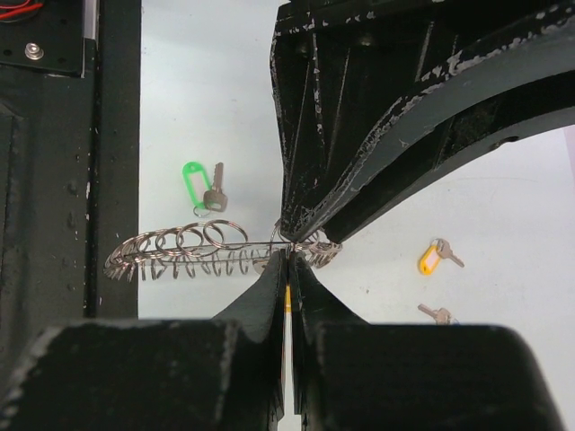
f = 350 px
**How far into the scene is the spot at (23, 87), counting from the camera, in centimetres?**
31.0 cm.

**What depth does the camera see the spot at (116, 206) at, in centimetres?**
33.2 cm.

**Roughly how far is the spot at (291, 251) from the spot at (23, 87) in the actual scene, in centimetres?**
32.0 cm.

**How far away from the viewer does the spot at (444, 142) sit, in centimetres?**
11.0 cm.

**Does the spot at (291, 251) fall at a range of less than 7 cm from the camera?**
No.

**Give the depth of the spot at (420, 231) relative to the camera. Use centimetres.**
45.8 cm.

